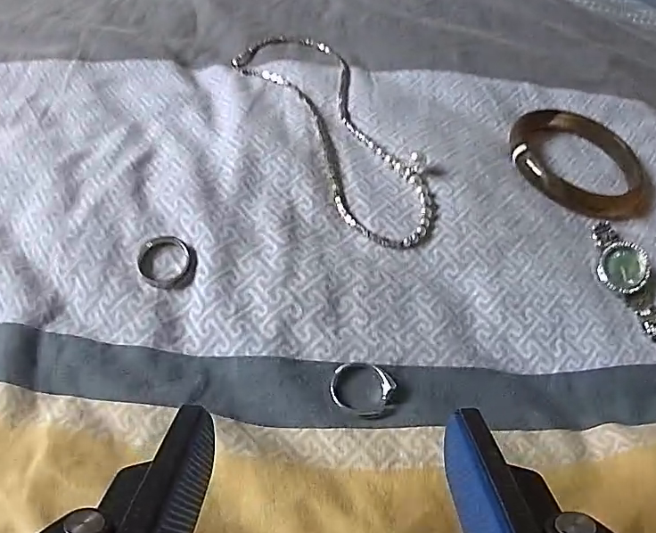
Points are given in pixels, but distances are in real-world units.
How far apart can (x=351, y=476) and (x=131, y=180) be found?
15.3cm

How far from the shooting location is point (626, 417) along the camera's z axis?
0.560ft

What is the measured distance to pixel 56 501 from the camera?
0.462 ft

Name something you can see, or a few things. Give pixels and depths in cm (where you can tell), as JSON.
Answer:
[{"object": "brown bangle", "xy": [577, 173]}, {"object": "watch", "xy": [627, 284], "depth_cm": 20.8}, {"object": "silver chain", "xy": [362, 151]}, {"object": "plain ring", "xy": [164, 260]}, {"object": "stone ring", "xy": [362, 388]}]

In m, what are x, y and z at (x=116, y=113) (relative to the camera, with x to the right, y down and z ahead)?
(-0.107, -0.078, 0.258)

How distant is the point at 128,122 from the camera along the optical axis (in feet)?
0.83

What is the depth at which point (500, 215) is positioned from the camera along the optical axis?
8.92 inches

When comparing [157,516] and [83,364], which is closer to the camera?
[157,516]

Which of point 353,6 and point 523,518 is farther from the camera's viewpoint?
point 353,6

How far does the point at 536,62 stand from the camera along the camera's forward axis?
1.025 ft

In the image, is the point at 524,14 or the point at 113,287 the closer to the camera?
the point at 113,287

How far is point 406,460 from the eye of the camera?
0.532 feet

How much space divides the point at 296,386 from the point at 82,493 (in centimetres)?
7.7

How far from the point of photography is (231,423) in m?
0.17

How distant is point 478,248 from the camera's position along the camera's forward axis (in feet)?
0.70

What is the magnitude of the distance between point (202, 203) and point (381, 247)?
0.243 ft

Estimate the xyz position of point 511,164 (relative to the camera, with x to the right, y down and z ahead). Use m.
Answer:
(0.088, -0.049, 0.252)

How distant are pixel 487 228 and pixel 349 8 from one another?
20.3 cm
